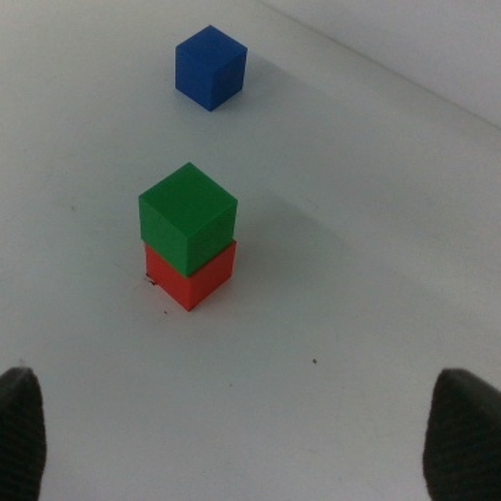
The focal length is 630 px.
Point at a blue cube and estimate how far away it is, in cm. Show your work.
Pixel: (210, 54)
Edge pixels: (177, 45), (241, 88)
Apparent size = √((241 - 177)² + (88 - 45)²) = 77 px
Physical size ≈ 7.7 cm
Depth = focal length · physical size / apparent size = 630 · 7.7 / 77 = 63.0 cm
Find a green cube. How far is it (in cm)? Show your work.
Pixel: (187, 206)
Edge pixels: (152, 187), (222, 248)
Apparent size = √((222 - 152)² + (248 - 187)²) = 93 px
Physical size ≈ 7.0 cm
Depth = focal length · physical size / apparent size = 630 · 7.0 / 93 = 47.4 cm
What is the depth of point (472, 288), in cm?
53.1
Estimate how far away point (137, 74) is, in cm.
64.5
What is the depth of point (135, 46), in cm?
66.8
